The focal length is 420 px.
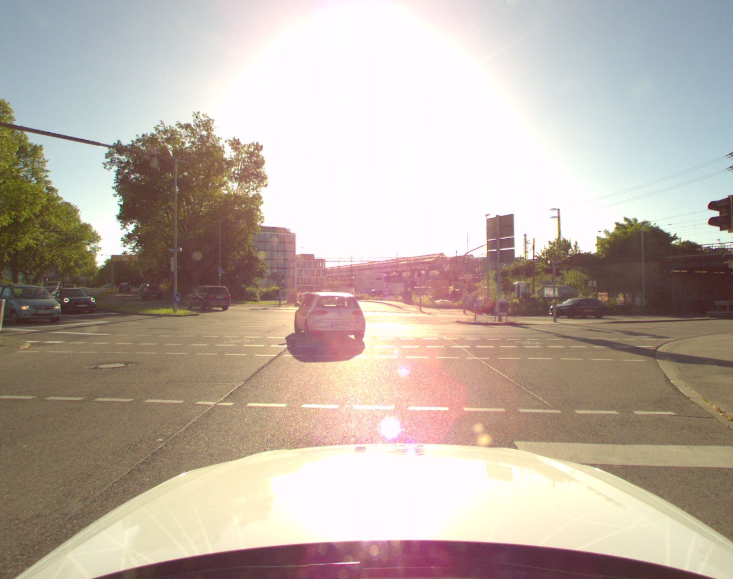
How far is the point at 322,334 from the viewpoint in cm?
1222

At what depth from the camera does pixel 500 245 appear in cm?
2313

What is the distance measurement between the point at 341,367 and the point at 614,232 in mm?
46509

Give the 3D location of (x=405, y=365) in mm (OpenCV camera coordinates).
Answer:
(806, 1495, 8538)

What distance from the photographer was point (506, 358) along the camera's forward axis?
9.34m

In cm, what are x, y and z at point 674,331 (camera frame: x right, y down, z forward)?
(1269, 172, 1702)

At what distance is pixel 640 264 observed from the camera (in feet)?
142

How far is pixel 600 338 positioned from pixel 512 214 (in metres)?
10.1

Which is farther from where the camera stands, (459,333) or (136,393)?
(459,333)

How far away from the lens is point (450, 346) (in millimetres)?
11370

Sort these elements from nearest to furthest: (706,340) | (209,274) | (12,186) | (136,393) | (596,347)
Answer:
(136,393)
(596,347)
(706,340)
(209,274)
(12,186)

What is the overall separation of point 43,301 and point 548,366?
2054 centimetres

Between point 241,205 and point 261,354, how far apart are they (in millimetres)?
49325

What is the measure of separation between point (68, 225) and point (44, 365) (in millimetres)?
89596

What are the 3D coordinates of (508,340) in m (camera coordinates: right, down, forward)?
(4.50, 1.57, 13.25)

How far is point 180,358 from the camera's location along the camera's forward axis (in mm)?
9389

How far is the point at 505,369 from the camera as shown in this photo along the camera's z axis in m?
8.00

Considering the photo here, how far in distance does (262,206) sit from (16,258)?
5277cm

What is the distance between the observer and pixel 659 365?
8.52 metres

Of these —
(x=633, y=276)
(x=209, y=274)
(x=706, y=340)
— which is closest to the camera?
(x=706, y=340)

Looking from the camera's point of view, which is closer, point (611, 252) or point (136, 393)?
point (136, 393)

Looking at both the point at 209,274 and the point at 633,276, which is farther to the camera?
the point at 209,274

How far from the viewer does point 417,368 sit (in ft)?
26.7
